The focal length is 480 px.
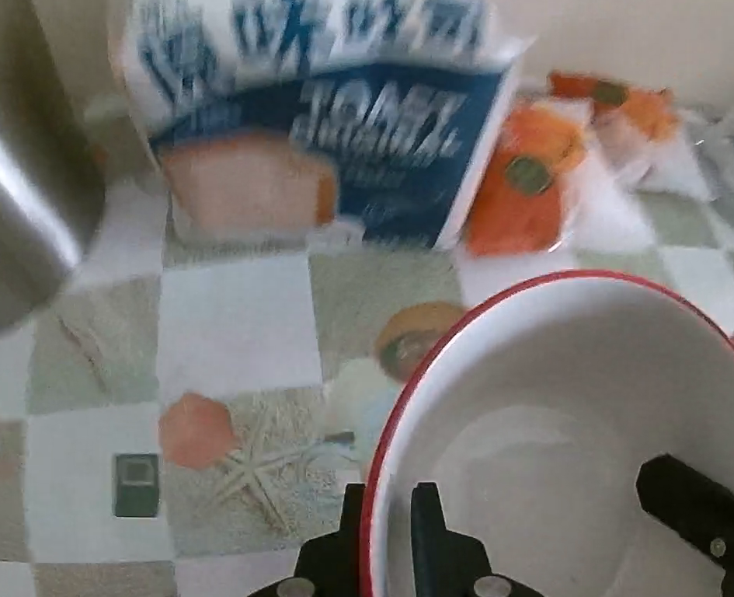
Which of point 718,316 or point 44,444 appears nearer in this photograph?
point 44,444

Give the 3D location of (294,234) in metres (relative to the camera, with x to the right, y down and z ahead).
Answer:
(-0.031, -0.028, 0.205)

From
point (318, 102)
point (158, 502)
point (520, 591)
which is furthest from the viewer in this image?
point (158, 502)

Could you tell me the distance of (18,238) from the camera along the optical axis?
0.545 feet

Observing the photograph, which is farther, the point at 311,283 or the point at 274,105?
the point at 311,283

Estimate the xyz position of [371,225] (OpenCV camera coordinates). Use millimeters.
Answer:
(2, -31, 203)

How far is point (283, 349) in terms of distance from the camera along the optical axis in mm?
191

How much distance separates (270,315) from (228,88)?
0.099m

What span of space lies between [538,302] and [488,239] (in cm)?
11.7

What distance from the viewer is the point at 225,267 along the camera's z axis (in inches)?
8.13

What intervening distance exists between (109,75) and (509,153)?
24.4 cm

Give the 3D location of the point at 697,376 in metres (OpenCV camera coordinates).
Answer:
(0.090, 0.018, 0.106)

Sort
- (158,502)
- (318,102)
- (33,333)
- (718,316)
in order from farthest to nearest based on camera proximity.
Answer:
(718,316) > (33,333) > (158,502) > (318,102)

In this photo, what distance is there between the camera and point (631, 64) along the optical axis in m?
0.299

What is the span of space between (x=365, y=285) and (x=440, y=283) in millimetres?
34

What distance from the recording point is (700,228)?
0.851 ft

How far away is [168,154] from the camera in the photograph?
152 millimetres

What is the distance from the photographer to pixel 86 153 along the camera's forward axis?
19.9cm

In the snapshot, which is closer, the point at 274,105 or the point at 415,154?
the point at 274,105

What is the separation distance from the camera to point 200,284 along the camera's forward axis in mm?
202

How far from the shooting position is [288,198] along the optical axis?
7.13 inches

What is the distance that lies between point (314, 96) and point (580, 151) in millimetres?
140

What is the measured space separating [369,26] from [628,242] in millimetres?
197
